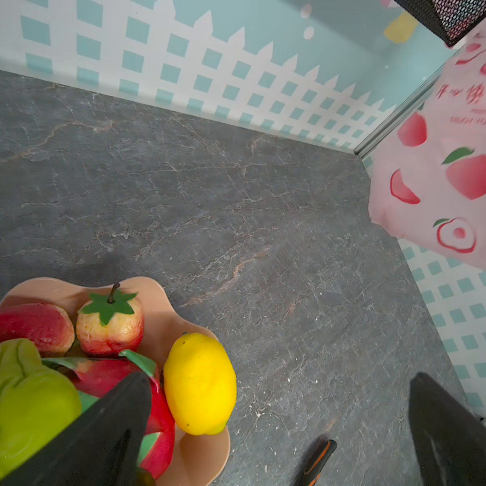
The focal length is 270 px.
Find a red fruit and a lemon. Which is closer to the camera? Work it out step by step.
Red fruit: pixel (40, 322), depth ≈ 21.6 cm
Lemon: pixel (199, 375), depth ≈ 24.2 cm
Depths: 21.6 < 24.2
Closer: red fruit
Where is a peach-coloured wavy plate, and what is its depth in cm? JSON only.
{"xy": [199, 459], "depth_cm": 26.5}
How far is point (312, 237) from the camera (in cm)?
56.8
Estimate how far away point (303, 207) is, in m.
0.592
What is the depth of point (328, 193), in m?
0.664
